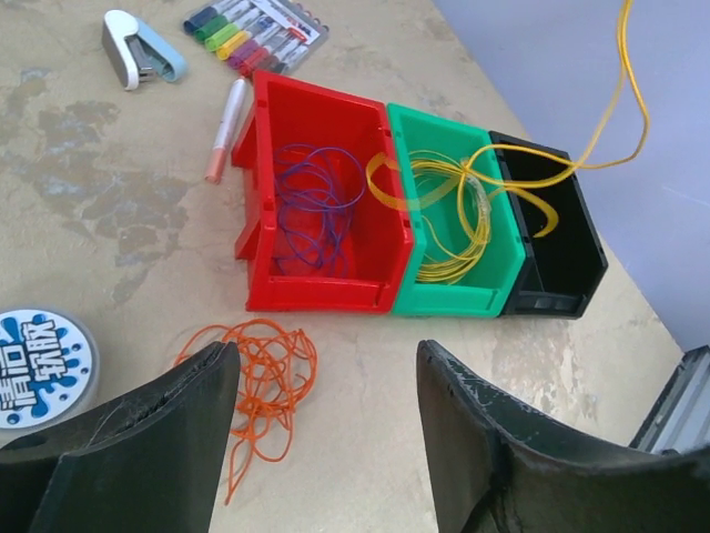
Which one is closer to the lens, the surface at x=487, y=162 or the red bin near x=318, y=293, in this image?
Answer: The red bin near x=318, y=293
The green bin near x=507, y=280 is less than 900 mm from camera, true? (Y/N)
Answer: Y
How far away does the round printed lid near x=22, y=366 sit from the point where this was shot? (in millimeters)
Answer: Around 228 mm
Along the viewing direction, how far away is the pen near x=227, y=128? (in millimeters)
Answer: Around 420 mm
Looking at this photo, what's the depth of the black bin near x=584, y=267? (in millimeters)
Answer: Around 500 mm
